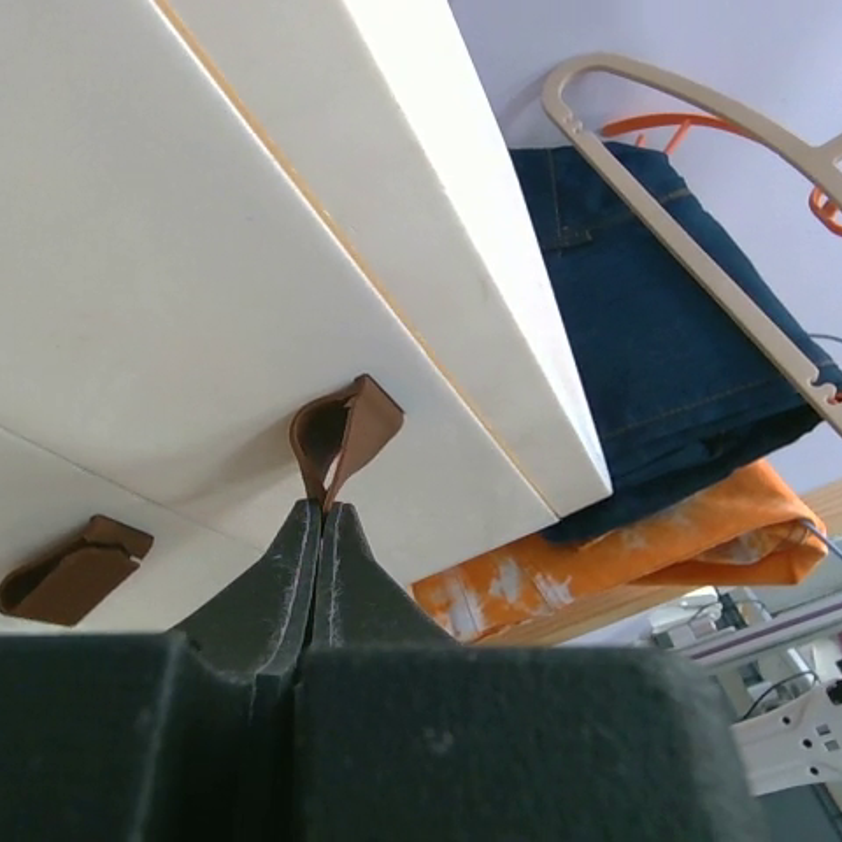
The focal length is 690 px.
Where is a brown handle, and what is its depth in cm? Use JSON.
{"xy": [337, 430], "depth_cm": 15.5}
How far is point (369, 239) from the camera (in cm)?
11.5
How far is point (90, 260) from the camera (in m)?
0.108
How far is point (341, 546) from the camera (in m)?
0.113
